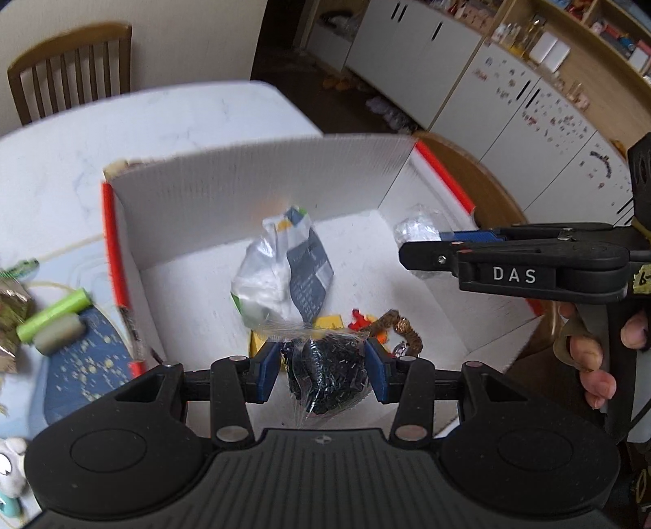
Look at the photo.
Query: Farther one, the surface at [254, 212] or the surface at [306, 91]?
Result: The surface at [306, 91].
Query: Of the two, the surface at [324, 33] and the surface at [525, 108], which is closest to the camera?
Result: The surface at [525, 108].
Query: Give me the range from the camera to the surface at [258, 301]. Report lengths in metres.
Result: Approx. 0.187 metres.
